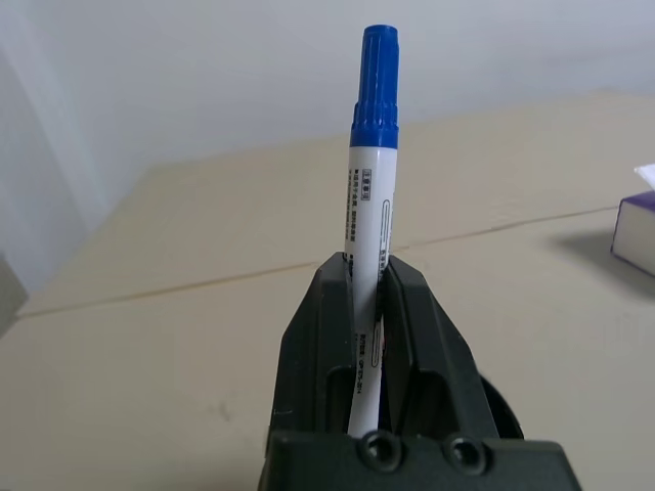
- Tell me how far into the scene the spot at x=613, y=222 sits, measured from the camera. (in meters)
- The depth is 0.444 m.
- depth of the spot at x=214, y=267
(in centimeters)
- About 47.3 cm from the camera.
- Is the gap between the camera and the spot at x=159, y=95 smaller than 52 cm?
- No.
